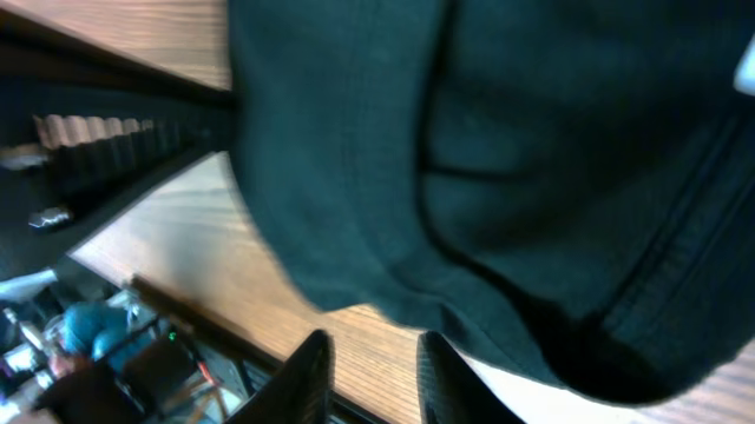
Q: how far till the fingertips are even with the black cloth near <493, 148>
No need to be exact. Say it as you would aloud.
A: one inch
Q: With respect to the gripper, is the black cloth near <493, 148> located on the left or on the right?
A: right
